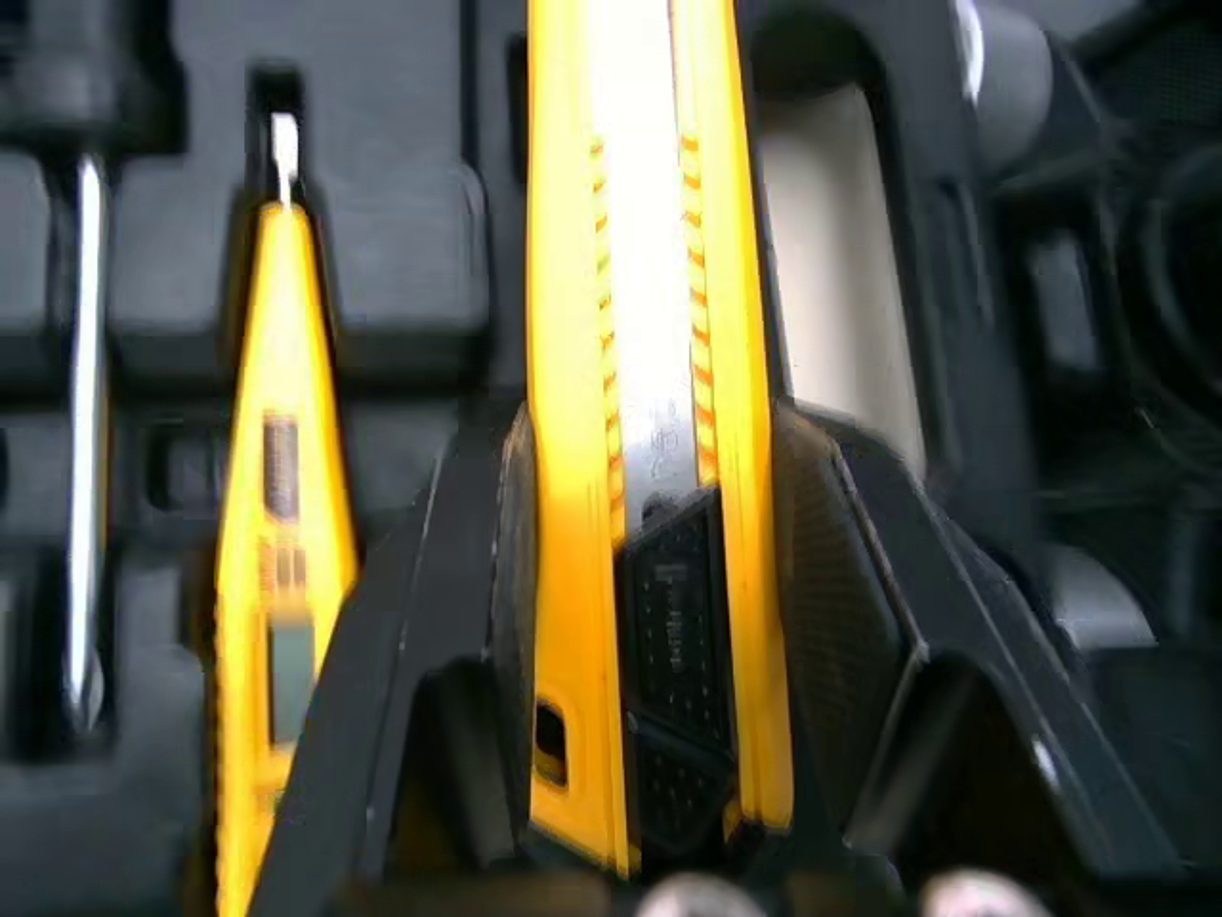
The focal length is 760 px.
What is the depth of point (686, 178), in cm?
9.3
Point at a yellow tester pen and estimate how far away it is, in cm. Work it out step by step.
Location: (287, 564)
Edge pixels: (224, 512), (349, 524)
Span in pixels = sqrt((349 - 224)^2 + (524 - 512)^2) = 126 px
Physical span ≈ 1.7 cm
Depth = focal length * physical span / span in pixels = 760 * 1.7 / 126 = 10.3 cm
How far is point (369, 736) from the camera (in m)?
0.055
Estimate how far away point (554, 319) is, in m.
0.091
